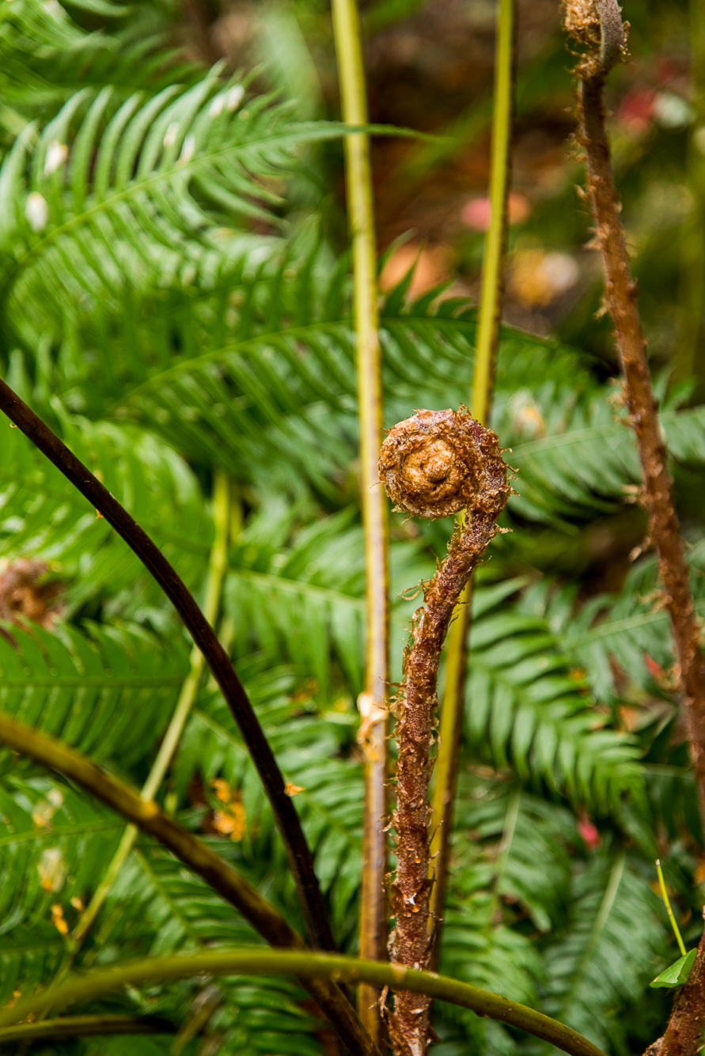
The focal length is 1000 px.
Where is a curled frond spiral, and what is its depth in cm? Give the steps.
Position in the image: (443, 466)
Edges: (381, 450), (507, 484)
Size in the image = sqrt((507 - 381)^2 + (484 - 450)^2) = 131 px
Physical size: about 3.0 cm
Depth = focal length * physical size / size in the image = 1000 * 3.0 / 131 = 22.9 cm
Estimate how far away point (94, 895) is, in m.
0.336
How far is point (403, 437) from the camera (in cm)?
23.0
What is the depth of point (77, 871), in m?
0.329
